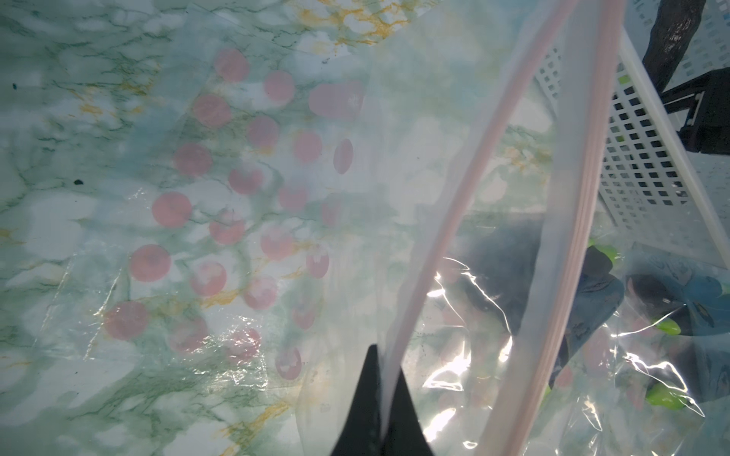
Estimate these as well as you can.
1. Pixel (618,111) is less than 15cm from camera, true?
no
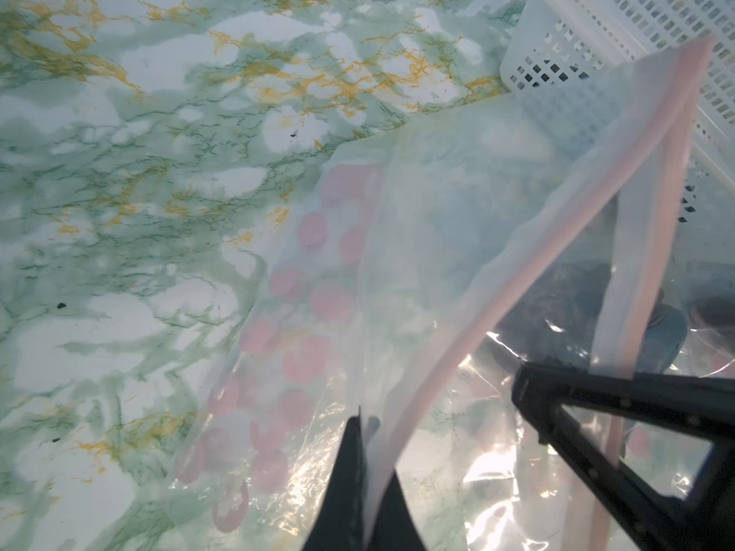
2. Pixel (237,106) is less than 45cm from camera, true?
yes
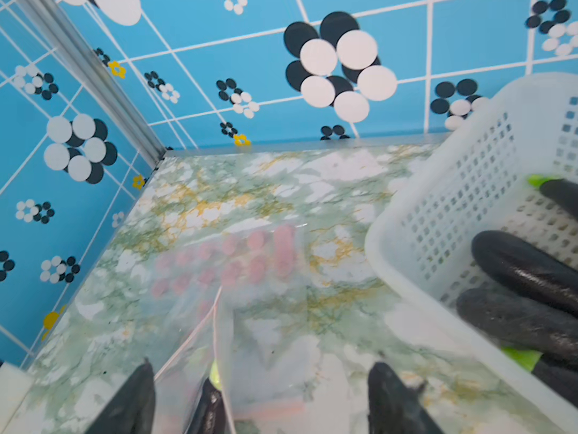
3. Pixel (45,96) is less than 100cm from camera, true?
yes
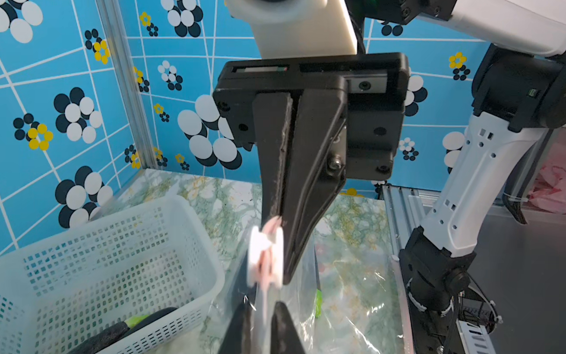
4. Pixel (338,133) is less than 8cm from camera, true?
no
